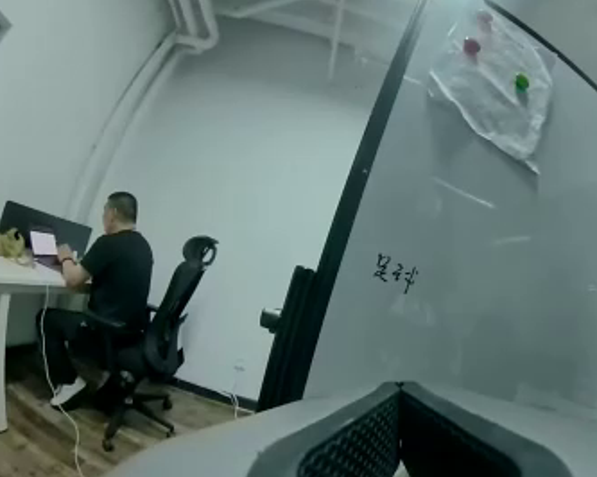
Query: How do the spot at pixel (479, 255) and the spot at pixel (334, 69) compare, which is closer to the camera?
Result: The closer one is the spot at pixel (479, 255).
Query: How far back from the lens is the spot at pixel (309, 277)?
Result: Roughly 25.9 cm from the viewpoint.
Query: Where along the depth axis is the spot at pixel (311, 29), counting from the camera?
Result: About 234.3 cm.
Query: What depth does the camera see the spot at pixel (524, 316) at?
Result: Roughly 25.2 cm from the viewpoint.
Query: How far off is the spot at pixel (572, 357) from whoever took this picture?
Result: 24.0 cm, roughly.
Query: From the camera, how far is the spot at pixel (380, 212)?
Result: It's about 27.3 cm away.
